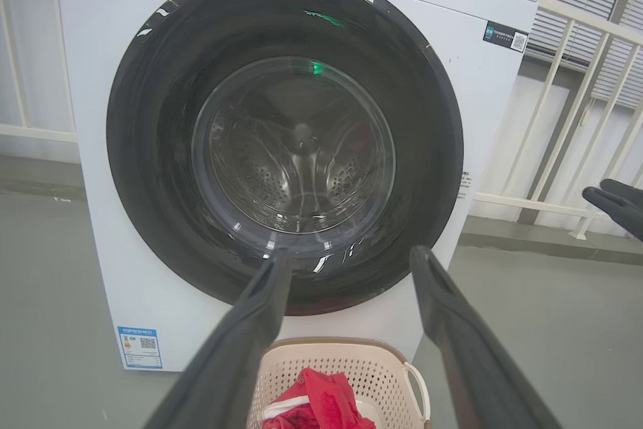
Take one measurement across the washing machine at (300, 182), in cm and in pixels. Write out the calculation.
Physical size: about 59.8 cm
Edge pixels: (85, 182), (477, 182)
Apparent size = 477 - 85 = 392 px
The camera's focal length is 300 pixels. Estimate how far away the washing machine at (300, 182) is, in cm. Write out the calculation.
Distance from the camera = focal length * physical size / apparent size = 300 * 59.8 / 392 = 45.8 cm
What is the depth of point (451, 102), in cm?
38.8
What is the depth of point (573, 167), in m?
1.632
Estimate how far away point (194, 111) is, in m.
0.393
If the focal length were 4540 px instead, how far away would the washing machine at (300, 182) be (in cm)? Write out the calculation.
Distance from the camera = focal length * physical size / apparent size = 4540 * 59.8 / 392 = 692.6 cm
